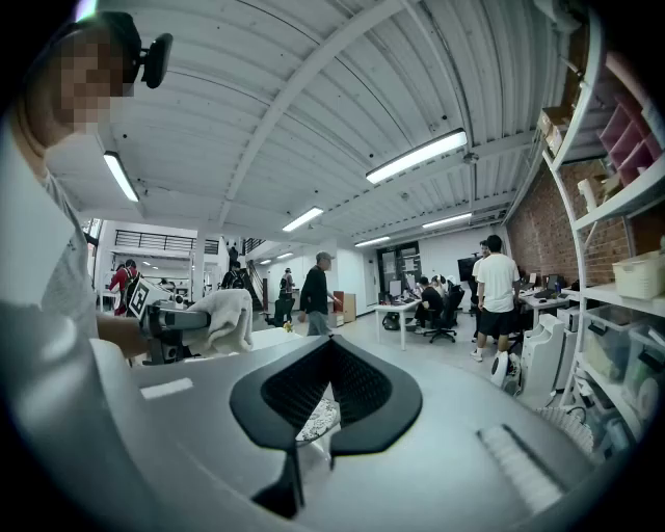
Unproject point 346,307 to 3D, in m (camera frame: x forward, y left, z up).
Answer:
(4.618, -0.391, -1.477)

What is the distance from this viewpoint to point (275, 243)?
17.503 feet

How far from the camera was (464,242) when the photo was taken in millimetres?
4183

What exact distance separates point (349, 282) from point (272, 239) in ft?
9.141

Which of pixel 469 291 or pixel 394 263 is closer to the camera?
pixel 469 291

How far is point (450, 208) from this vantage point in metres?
3.317

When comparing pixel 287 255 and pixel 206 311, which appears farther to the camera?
pixel 287 255

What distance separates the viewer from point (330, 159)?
193.9cm

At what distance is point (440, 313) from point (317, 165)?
327.6cm

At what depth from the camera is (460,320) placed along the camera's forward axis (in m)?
3.248

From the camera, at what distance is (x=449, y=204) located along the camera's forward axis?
3164 mm

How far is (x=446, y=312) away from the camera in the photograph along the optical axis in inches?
92.74

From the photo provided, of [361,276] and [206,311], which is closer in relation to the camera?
[206,311]

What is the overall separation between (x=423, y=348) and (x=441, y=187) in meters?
2.996

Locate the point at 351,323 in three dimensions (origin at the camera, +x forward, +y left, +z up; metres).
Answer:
(4.518, -0.547, -1.976)

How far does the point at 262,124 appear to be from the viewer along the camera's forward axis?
1.155m

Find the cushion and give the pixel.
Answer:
[314,419]

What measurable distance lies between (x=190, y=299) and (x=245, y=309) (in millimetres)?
3551
